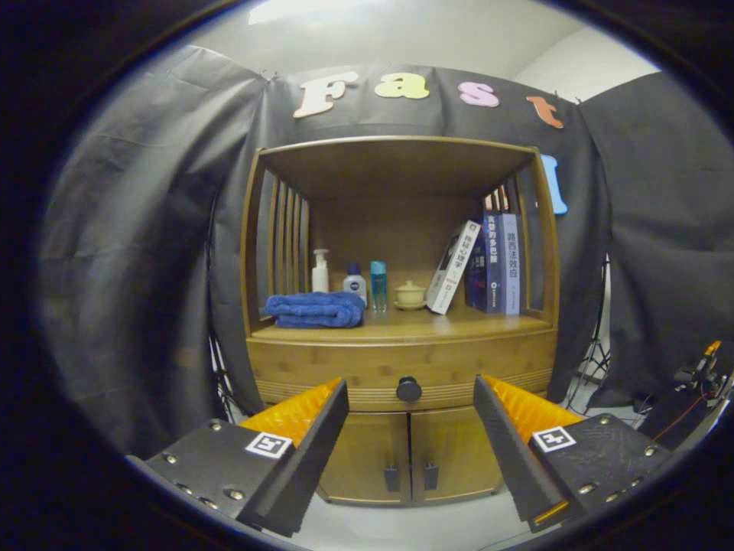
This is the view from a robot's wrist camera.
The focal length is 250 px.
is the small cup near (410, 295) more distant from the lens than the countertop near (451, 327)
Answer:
Yep.
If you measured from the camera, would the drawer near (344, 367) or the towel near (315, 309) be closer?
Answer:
Looking at the drawer near (344, 367) and the towel near (315, 309), the camera sits closer to the drawer.
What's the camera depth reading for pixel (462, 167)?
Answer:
The distance between the lens and pixel (462, 167) is 19.2 inches.
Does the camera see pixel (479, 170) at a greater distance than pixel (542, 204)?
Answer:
Yep.
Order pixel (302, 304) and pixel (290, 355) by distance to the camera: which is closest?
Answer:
Checking pixel (302, 304) against pixel (290, 355), the one with less depth is pixel (290, 355).
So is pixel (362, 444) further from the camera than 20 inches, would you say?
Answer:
Nope.
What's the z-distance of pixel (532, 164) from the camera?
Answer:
Pixel (532, 164) is at a depth of 15.0 inches.
